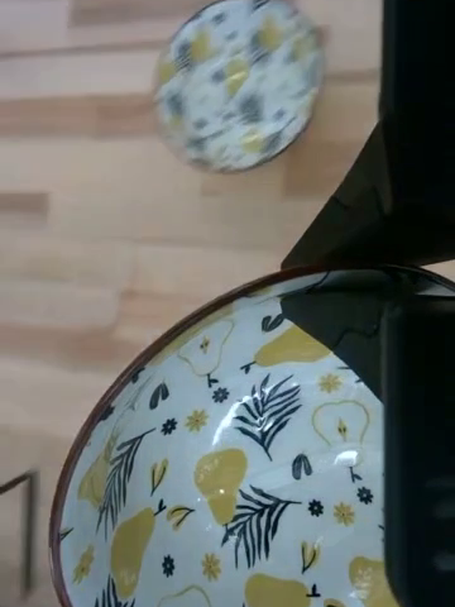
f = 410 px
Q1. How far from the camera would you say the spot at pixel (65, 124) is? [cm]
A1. 40.5

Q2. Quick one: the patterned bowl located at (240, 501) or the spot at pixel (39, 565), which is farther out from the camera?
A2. spot at pixel (39, 565)

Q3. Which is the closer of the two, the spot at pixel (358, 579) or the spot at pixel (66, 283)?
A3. spot at pixel (358, 579)

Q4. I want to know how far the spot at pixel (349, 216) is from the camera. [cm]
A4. 6.9

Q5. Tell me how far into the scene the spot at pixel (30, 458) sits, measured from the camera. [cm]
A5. 43.1

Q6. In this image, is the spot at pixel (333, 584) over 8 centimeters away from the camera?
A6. Yes.

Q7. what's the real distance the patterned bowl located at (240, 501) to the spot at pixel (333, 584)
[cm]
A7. 4.6

